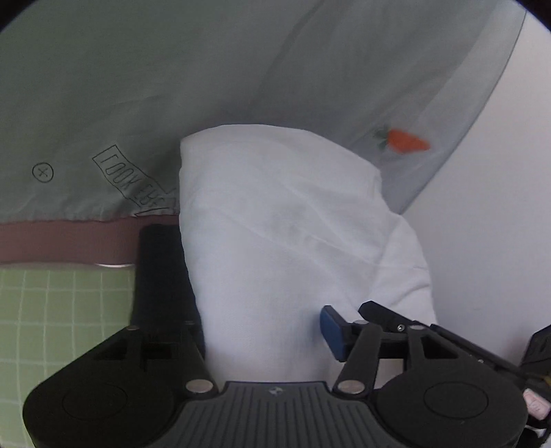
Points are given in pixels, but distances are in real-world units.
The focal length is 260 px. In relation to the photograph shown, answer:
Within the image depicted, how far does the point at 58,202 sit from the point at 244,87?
24.0 centimetres

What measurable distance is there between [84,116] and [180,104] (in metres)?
0.10

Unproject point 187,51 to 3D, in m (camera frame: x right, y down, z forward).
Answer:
(-0.075, -0.168, 0.159)

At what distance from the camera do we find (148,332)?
0.09 m

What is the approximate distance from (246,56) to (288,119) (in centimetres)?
8.8

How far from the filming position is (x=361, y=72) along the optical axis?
212 mm

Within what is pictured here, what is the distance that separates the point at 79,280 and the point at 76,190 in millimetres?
108

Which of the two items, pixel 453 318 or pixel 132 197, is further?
pixel 132 197

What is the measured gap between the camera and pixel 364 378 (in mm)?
63

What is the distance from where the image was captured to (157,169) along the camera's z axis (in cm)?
25.2

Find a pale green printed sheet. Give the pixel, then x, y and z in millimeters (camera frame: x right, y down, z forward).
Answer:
(138, 86), at (-121, -144, 168)

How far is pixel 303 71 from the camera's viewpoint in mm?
209

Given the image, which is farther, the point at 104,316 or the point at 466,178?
the point at 104,316

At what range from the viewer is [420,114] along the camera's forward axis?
228mm

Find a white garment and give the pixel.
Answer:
[276, 220]

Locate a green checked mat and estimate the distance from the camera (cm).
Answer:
(62, 310), 20.9 cm

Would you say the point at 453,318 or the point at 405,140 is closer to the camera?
the point at 453,318

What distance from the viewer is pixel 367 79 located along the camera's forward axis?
21.9 cm

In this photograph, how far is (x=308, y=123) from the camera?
259 millimetres

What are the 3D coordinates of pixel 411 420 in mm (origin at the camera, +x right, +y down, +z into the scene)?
(31, 39, 43)
